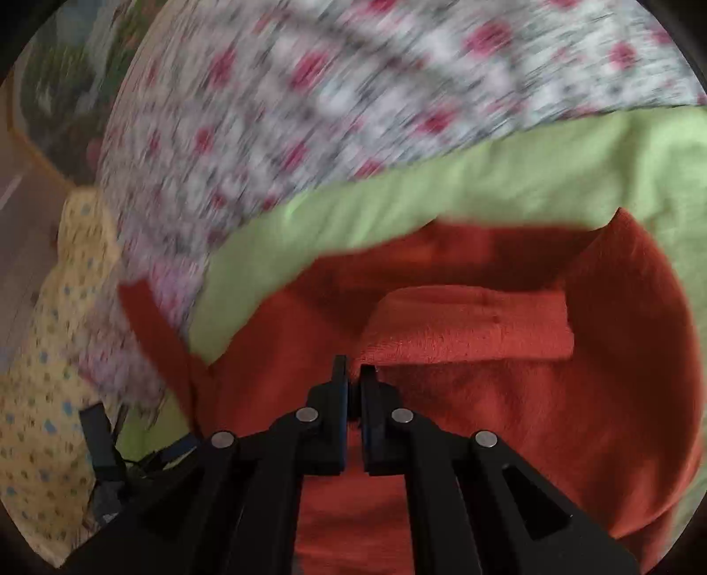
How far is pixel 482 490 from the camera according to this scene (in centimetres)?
4.7

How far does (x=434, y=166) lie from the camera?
0.838 ft

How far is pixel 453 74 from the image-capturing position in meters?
0.16

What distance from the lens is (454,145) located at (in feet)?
0.77

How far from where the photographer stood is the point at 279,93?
0.20m

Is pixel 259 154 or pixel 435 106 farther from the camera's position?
pixel 259 154

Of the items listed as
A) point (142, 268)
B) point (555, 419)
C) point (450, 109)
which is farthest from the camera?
point (142, 268)

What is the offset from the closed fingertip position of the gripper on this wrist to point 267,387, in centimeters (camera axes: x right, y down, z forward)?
(-8.2, 5.4, 11.2)

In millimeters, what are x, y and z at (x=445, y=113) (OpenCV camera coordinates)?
(88, -168, 203)

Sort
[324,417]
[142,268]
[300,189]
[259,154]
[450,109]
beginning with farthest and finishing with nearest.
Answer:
[142,268], [300,189], [259,154], [450,109], [324,417]

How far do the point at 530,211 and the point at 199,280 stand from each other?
1.694ft

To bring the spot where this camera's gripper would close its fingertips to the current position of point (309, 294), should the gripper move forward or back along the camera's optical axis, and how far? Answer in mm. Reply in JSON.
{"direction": "forward", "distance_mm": 152}

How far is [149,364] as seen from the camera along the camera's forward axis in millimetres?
414

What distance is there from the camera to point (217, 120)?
232mm

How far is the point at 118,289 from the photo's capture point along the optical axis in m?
0.41

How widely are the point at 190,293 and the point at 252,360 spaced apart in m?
0.29

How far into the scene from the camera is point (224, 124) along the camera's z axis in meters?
0.24

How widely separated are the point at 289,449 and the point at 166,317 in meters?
0.52

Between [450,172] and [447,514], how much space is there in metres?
0.28

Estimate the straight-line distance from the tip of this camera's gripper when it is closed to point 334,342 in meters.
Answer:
0.11

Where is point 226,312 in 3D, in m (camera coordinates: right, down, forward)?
(-0.201, 0.032, 0.402)

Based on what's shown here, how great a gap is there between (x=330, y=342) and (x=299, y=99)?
0.23 metres

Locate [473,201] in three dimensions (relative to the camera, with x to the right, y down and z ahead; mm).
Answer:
(117, -87, 231)

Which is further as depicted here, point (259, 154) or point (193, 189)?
point (193, 189)

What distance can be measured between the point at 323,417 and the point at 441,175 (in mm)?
256

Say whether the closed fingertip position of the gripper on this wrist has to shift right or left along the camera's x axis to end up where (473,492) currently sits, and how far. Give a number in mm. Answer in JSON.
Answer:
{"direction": "right", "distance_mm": 30}
